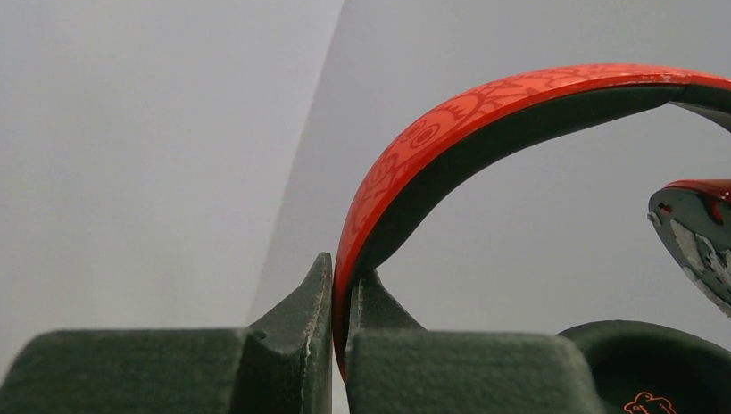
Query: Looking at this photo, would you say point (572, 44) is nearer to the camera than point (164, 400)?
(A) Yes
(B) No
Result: B
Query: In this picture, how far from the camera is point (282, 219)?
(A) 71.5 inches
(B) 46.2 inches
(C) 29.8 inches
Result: C
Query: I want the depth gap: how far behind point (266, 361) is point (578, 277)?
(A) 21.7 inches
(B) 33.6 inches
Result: A
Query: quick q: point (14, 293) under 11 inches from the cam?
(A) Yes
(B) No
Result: B
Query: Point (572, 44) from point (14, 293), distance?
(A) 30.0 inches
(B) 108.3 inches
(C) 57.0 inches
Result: A
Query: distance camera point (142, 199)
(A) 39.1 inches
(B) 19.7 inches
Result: B
